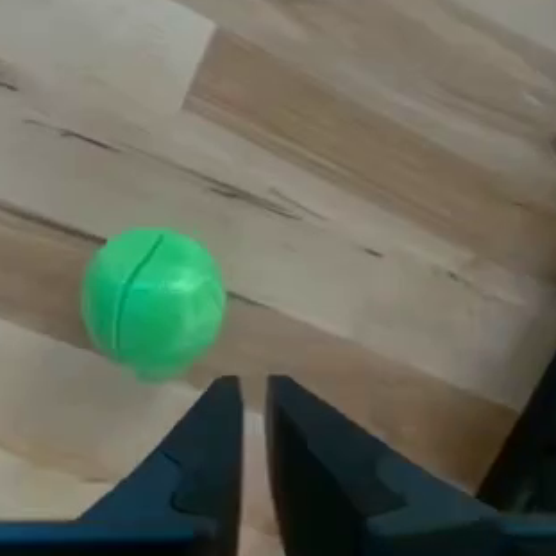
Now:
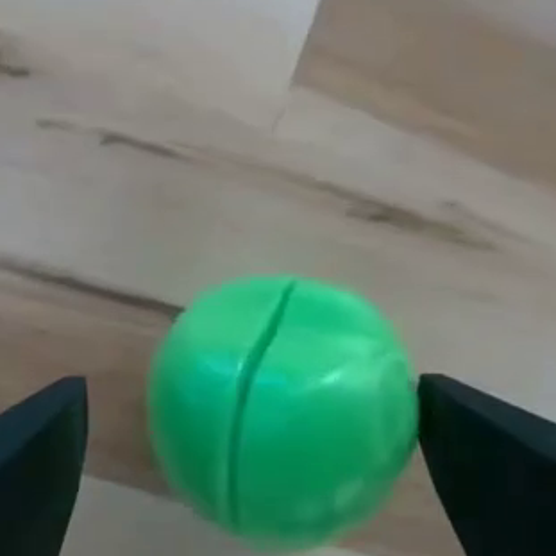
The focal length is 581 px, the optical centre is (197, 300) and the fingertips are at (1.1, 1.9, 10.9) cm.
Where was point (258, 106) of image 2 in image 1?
[160, 121]
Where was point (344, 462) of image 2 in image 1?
[170, 328]
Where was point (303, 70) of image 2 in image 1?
[190, 100]
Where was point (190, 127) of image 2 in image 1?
[117, 131]
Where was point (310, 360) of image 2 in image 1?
[161, 276]
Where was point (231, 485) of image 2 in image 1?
[118, 335]
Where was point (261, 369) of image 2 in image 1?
[136, 279]
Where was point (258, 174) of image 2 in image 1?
[156, 162]
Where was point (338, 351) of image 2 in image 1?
[176, 273]
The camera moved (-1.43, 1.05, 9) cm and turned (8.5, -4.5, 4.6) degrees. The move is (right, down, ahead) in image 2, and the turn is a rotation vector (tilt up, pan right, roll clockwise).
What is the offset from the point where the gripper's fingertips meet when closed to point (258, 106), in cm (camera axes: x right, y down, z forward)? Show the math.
Same point in image 1: (160, 121)
Lens distortion: small
Corrected for the turn = (160, 121) rotated by (-8.5, 4.5, -4.6) degrees = (196, 214)
Parallax in y = 214 - 106 = 108 px
Pixels from centre = 214 - 300 = -86 px
Depth = (focal length * move down - pixels from centre * move ahead) / parallax = (581 * 1.05 - (-86) * 9) / 108 = (610.05 - (-774)) / 108 = 1384.05 / 108 = 12.8 cm
Right of the camera = (x - centre x) * depth / focal length = (258 - 197) * 12.8 / 581 = 1.3 cm
Down from the camera = (y - centre y) * depth / focal length = (106 - 300) * 12.8 / 581 = -4.3 cm
From the fingertips = (right, down, depth) - fingertips = (1.3, -4.3, 12.8) - (1.1, 1.9, 10.9) = (0.2, -6.2, 1.9) cm
Would the fingertips close on that exact spot? no
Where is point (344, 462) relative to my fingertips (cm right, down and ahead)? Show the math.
Same point in image 1: (170, 328)
Lens distortion: small
Corrected for the turn = (170, 328) rotated by (-8.5, 4.5, -4.6) degrees = (222, 416)
Parallax in x = 222 - 344 = -122 px
Pixels from centre = 222 - 197 = 25 px
Depth = (focal length * move right - pixels from centre * move ahead) / parallax = (581 * (-1.43) - 25 * 9) / (-122) = (-830.83 - 225) / (-122) = -1055.83 / (-122) = 8.7 cm
Right of the camera = (x - centre x) * depth / focal length = (344 - 197) * 8.7 / 581 = 2.2 cm
Down from the camera = (y - centre y) * depth / focal length = (462 - 300) * 8.7 / 581 = 2.4 cm
From the fingertips = (right, down, depth) - fingertips = (2.2, 2.4, 8.7) - (1.1, 1.9, 10.9) = (1.1, 0.5, -2.2) cm
Would the fingertips close on that exact spot? yes
